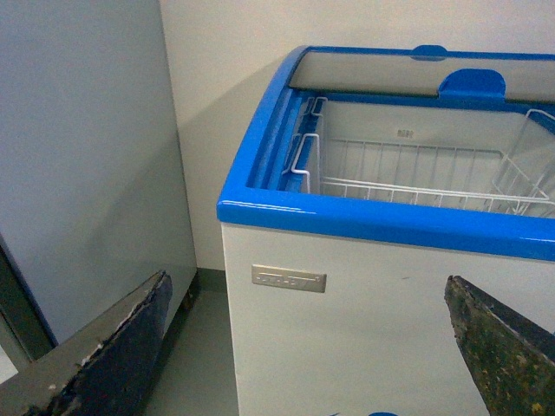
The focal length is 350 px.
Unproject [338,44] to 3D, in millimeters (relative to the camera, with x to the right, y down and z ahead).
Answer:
(133, -365, 745)

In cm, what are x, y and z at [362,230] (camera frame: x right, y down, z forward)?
(7.1, 1.4, 28.8)

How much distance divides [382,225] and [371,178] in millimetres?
591

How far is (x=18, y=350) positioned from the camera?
502 millimetres

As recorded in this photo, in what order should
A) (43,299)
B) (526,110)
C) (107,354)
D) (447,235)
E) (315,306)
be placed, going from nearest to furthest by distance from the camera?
1. (107,354)
2. (447,235)
3. (315,306)
4. (43,299)
5. (526,110)

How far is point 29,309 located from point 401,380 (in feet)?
1.714

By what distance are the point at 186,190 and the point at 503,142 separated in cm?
81.1

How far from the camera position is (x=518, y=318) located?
0.079 meters

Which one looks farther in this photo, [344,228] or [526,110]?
[526,110]

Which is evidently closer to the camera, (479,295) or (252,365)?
(479,295)

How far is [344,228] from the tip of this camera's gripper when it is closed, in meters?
0.195

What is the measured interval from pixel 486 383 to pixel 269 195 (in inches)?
9.40

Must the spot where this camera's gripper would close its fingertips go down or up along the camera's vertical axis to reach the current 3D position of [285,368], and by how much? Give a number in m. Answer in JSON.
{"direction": "down", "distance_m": 0.164}

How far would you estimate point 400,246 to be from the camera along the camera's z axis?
294 millimetres

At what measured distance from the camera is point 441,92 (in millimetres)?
457

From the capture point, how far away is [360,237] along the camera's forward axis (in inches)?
11.50

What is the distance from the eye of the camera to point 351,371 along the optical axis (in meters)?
0.392

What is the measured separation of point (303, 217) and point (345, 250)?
50 mm

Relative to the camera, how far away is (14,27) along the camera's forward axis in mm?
438

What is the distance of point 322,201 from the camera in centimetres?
30.0

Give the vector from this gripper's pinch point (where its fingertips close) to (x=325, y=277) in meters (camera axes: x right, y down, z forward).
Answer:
(0.037, 0.040, 0.225)

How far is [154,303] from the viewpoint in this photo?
87mm

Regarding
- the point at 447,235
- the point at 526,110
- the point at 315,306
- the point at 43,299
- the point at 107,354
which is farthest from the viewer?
the point at 526,110

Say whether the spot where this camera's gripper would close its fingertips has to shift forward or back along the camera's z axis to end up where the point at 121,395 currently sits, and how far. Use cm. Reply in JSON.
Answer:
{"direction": "back", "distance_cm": 2.6}

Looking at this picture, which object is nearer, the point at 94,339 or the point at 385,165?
the point at 94,339

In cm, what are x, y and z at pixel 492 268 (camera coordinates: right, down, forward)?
(18.2, 4.6, 28.9)

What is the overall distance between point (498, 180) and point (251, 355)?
2.229ft
